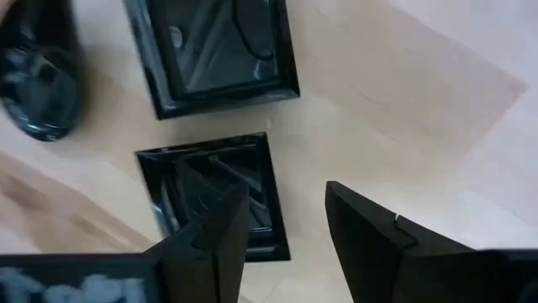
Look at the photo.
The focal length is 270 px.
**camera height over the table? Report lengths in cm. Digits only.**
12.1

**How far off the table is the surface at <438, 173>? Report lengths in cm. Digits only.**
0.0

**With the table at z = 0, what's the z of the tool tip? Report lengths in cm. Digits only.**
2.2

